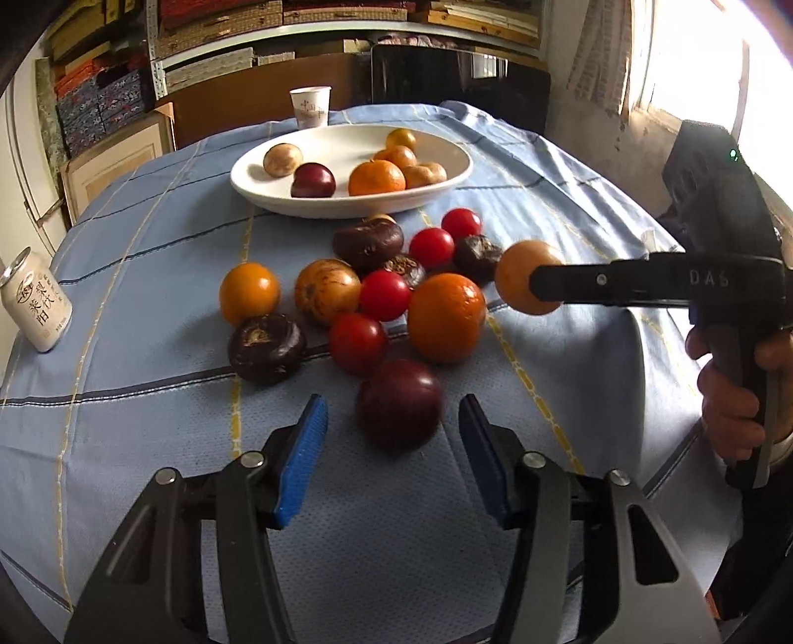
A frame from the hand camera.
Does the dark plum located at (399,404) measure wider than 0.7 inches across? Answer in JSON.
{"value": true}
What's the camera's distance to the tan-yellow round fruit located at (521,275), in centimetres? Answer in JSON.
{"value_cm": 15.4}
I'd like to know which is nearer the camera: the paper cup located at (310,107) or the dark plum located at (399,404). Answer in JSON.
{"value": "dark plum"}
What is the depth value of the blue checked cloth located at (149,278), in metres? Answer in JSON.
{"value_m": 0.208}
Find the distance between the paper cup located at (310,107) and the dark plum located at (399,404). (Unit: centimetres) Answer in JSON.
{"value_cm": 52.5}
